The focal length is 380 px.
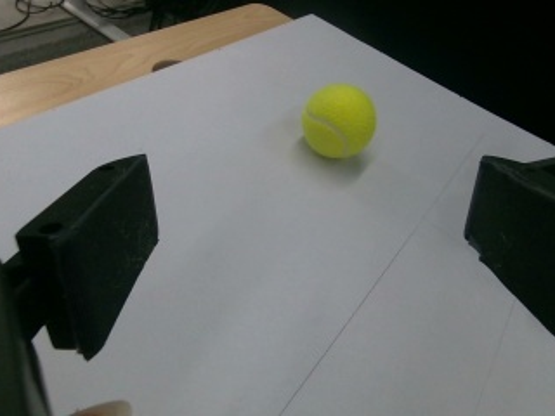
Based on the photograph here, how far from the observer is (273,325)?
0.238 m

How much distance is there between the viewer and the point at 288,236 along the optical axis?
11.26 inches

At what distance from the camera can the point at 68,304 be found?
0.069 metres

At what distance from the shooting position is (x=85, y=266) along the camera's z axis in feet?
0.232

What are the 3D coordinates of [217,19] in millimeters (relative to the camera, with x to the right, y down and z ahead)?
(-86, -273, 546)

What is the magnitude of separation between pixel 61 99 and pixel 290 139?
0.750ft

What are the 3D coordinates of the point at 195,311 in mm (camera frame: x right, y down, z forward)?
(-51, 64, 234)

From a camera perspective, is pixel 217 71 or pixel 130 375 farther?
pixel 217 71

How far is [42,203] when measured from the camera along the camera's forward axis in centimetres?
26.6

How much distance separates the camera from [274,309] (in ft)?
0.806

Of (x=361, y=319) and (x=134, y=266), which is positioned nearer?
(x=134, y=266)

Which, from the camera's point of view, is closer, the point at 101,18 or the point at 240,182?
the point at 240,182

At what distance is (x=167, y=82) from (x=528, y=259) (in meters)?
0.377

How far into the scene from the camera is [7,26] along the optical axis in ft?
5.338

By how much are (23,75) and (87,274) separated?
0.413m

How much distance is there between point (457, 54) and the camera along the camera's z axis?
2.719ft

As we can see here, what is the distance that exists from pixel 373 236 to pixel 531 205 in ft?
0.750

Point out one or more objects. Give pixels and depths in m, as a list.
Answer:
- ball (339, 120): 0.313 m
